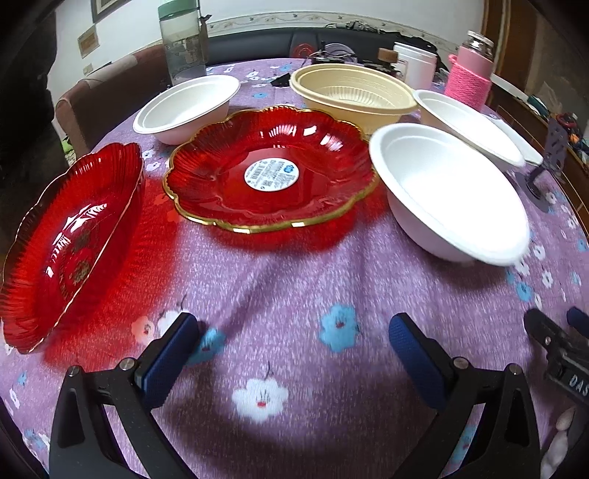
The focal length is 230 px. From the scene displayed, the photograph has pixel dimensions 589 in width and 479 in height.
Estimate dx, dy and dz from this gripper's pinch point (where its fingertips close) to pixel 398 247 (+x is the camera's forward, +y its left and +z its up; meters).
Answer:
(0.006, -0.068, 0.036)

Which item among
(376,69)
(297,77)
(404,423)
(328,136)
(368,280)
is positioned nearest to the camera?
(404,423)

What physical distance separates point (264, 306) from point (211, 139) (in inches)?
6.14

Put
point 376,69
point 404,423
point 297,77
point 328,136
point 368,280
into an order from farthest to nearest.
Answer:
point 376,69, point 297,77, point 328,136, point 368,280, point 404,423

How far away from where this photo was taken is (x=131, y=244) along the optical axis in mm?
140

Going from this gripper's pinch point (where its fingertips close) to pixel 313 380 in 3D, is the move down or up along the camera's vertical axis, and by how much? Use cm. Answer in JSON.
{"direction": "down", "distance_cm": 2.8}

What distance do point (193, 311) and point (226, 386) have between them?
46 millimetres

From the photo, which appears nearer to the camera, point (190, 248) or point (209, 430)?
point (209, 430)

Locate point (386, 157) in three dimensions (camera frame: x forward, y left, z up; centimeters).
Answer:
(13.2, -6.1, 6.0)

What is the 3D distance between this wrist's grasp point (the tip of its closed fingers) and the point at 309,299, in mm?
17

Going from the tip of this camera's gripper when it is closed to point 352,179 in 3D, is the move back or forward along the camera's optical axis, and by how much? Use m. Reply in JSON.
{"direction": "forward", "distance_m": 0.023}

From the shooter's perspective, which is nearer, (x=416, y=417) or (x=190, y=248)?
(x=416, y=417)

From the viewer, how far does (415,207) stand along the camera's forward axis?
0.313 feet

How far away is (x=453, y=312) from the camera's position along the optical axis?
4.34 inches

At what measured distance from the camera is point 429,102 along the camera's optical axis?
200 mm

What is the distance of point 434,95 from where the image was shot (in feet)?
0.654

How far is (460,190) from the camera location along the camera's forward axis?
148mm

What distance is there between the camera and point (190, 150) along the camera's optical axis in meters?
0.167

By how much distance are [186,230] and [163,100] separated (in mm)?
219

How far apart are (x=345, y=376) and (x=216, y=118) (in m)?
0.246

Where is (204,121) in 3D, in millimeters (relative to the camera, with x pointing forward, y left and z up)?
(187, 88, 125)

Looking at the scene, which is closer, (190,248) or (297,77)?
(190,248)

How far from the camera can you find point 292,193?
0.163 meters

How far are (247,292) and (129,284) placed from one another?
0.285ft

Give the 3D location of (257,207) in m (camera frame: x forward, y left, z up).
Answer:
(0.155, 0.026, 0.028)

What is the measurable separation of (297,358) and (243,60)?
154.7 cm

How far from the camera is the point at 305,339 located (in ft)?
0.347
